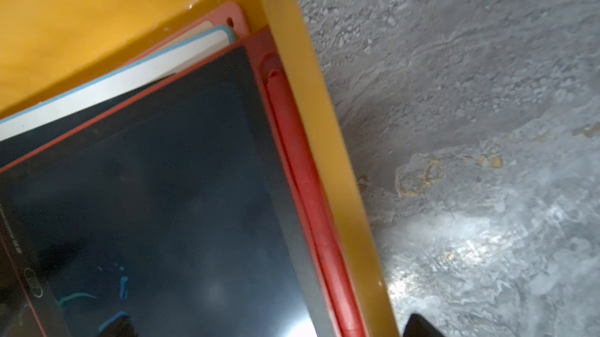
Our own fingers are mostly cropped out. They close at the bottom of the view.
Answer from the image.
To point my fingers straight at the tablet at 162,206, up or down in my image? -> up
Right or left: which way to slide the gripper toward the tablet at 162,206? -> left
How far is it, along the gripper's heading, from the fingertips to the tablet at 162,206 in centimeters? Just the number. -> 5.6
